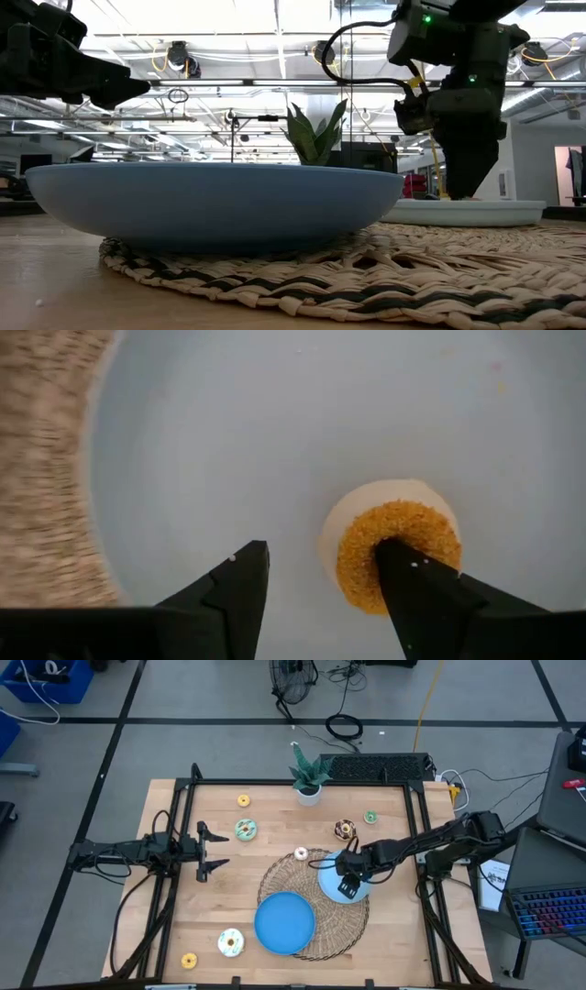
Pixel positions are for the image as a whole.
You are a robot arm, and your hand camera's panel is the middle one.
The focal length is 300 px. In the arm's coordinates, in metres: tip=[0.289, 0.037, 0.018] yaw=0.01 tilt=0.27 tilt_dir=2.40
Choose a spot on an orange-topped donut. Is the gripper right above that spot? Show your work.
Orange-topped donut: pixel (358, 552)
Where the gripper would land: (324, 548)
Error right in the picture ≈ 0.012 m
Error up in the picture ≈ 0.003 m
Picture right, in the arm's axes = (cos(yaw), sin(yaw)) = (cos(0.01), sin(0.01)) = (1.000, 0.010)
Picture up, in the arm's axes = (-sin(yaw), cos(yaw)) = (-0.010, 1.000)
Move = error right * picture right + error up * picture up = 0.012 * (1.000, 0.010) + 0.003 * (-0.010, 1.000) = (0.012, 0.003) m
Goal = tip + move = (0.289, 0.037) + (0.012, 0.003) = (0.301, 0.040) m
Length of the move = sqrt(0.012^2 + 0.003^2) = 0.012 m
Lined up (within 0.02 m)? 0.012 < 0.02, so yes
